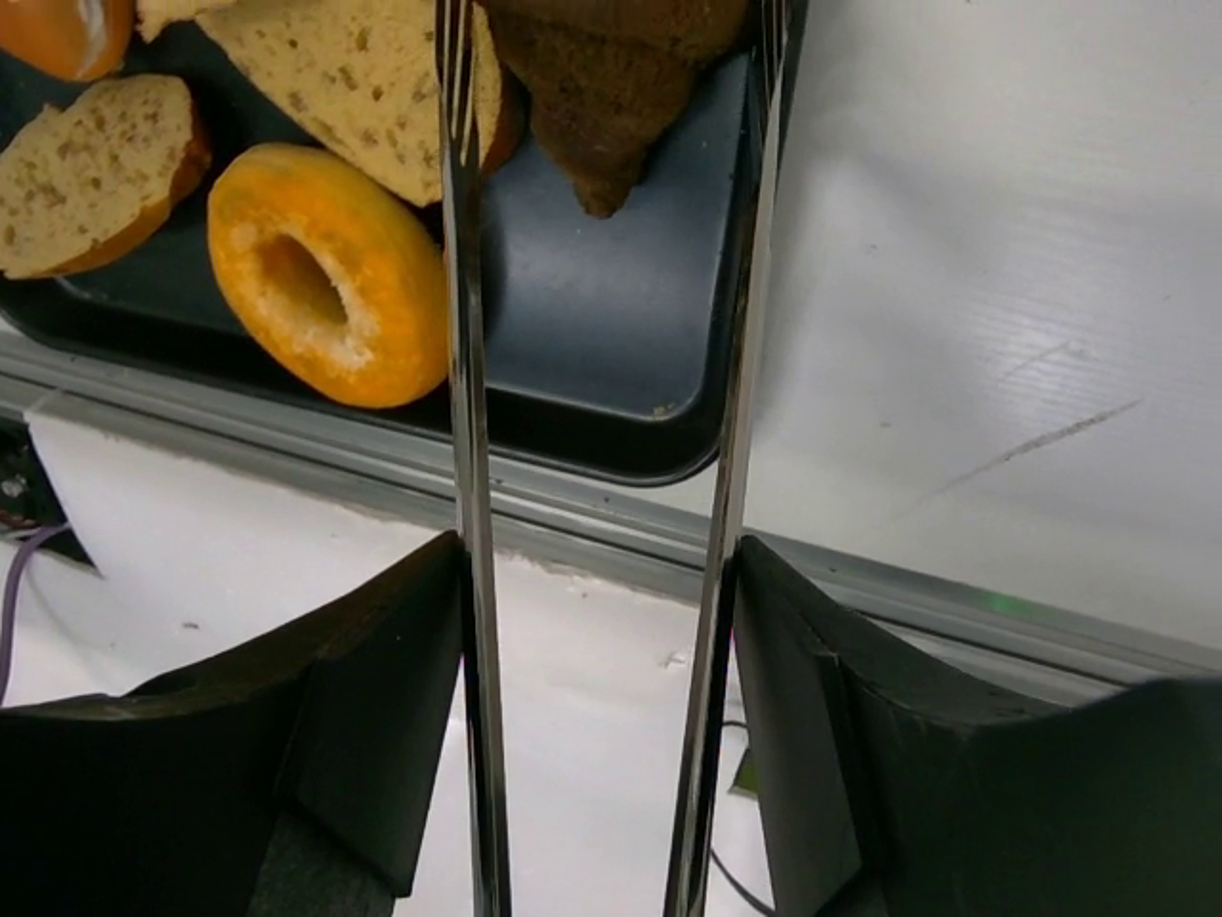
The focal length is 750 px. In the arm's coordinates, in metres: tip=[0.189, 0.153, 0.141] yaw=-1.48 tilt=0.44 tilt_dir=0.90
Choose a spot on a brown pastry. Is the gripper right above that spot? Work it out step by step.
Brown pastry: pixel (608, 67)
Where the gripper would land: (735, 313)
Error right in the picture ≈ -0.029 m
Error up in the picture ≈ 0.077 m
Picture right, in the arm's axes = (cos(yaw), sin(yaw)) = (cos(-1.48), sin(-1.48)) = (0.091, -0.996)
Picture up, in the arm's axes = (-sin(yaw), cos(yaw)) = (0.996, 0.091)
Move = error right * picture right + error up * picture up = -0.029 * (0.091, -0.996) + 0.077 * (0.996, 0.091) = (0.074, 0.036) m
New position = tip + move = (0.189, 0.153) + (0.074, 0.036) = (0.263, 0.189) m
Distance to move = sqrt(0.074^2 + 0.036^2) = 0.082 m
Lined up (within 0.02 m)? 0.082 >= 0.02, so no
